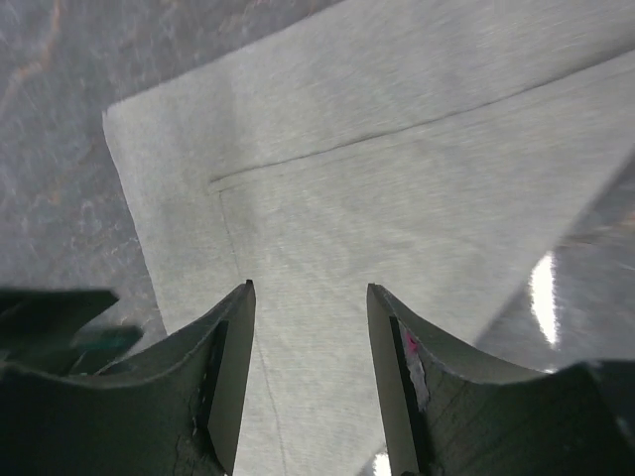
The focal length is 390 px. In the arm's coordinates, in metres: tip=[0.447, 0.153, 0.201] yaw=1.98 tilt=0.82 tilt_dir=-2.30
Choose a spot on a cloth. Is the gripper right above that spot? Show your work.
Cloth: pixel (411, 146)
Spot straight below the gripper: (404, 235)
Gap right in the picture: about 0.005 m
Gap up in the picture: about 0.070 m
Picture right, in the arm's axes = (cos(yaw), sin(yaw)) = (cos(1.98), sin(1.98)) = (-0.398, 0.917)
Picture up, in the arm's axes = (-sin(yaw), cos(yaw)) = (-0.917, -0.398)
Move = gap right * picture right + gap up * picture up = 0.005 * (-0.398, 0.917) + 0.070 * (-0.917, -0.398) = (-0.066, -0.023) m
New position = tip + move = (0.447, 0.153) + (-0.066, -0.023) = (0.381, 0.130) m
Length of the move = sqrt((-0.066)^2 + (-0.023)^2) = 0.070 m
Lined up (within 0.02 m)? 0.070 >= 0.02, so no
